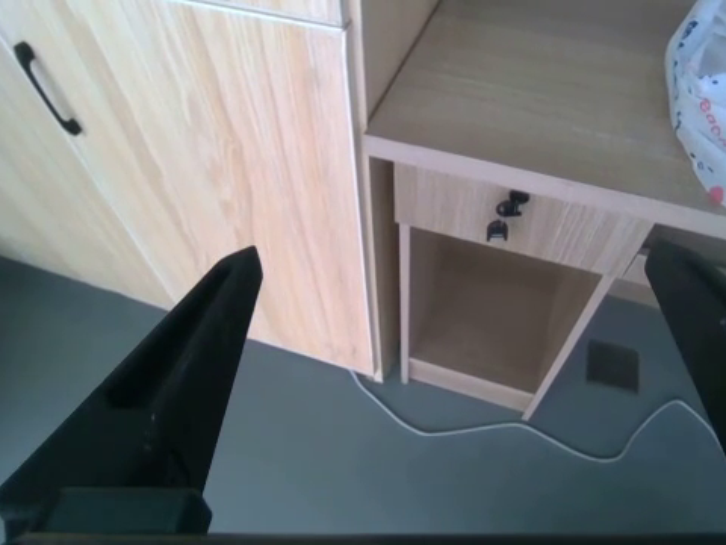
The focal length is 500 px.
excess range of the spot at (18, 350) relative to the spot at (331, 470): 0.179 m
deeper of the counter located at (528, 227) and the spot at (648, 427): the spot at (648, 427)
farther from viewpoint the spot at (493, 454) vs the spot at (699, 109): the spot at (493, 454)
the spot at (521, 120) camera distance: 0.541 m
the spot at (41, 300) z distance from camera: 1.239 m
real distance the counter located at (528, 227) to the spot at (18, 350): 1.140 m
